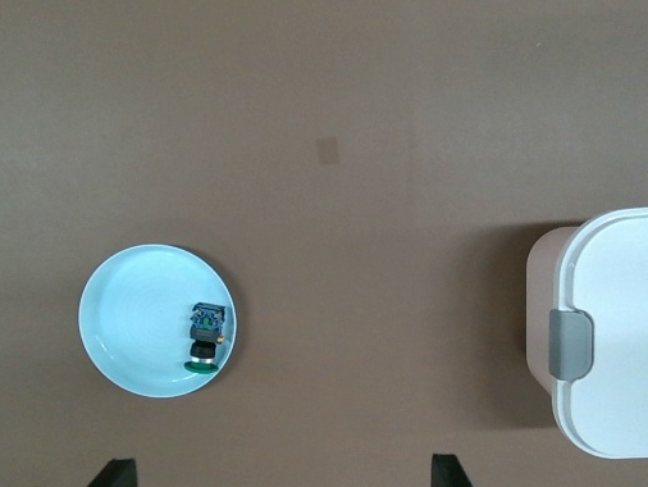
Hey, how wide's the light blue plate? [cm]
Around 18.5 cm, I'd say.

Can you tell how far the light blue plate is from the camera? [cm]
Close to 59.6 cm.

